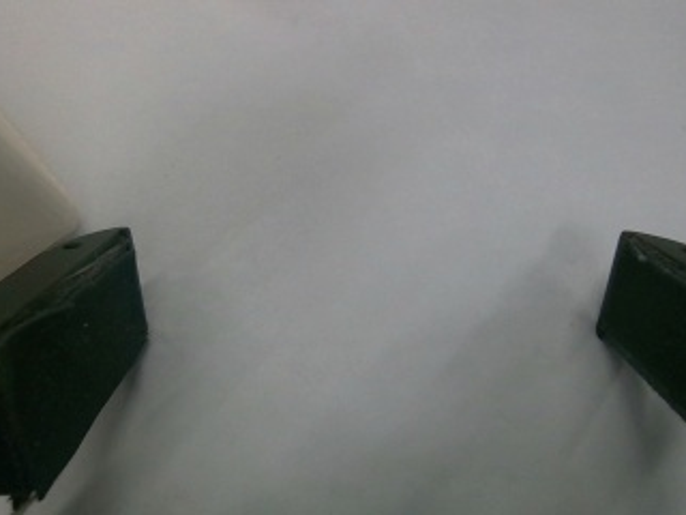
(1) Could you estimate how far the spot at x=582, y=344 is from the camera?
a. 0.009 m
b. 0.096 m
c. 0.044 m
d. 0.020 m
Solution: b. 0.096 m
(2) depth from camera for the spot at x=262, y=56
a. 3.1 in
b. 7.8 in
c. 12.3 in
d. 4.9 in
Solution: d. 4.9 in
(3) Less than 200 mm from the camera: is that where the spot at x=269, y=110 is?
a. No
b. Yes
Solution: b. Yes
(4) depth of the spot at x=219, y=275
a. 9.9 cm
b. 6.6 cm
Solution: a. 9.9 cm
